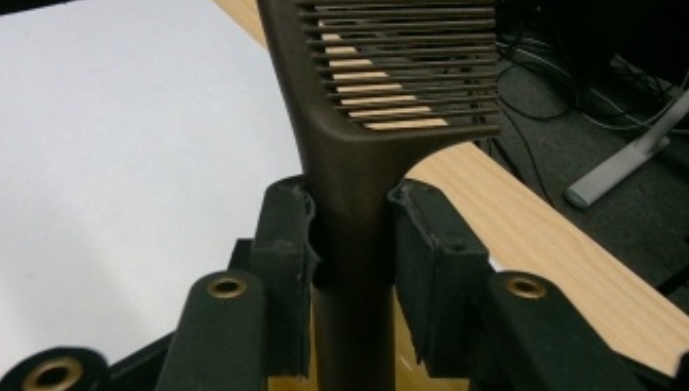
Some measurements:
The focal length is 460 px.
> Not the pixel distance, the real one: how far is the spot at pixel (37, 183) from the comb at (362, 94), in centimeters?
roughly 25.6 centimeters
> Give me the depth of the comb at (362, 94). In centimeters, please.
roughly 9.7 centimeters
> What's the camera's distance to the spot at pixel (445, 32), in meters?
roughly 0.100 meters
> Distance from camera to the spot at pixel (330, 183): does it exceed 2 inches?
yes
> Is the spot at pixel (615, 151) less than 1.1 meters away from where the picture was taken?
no
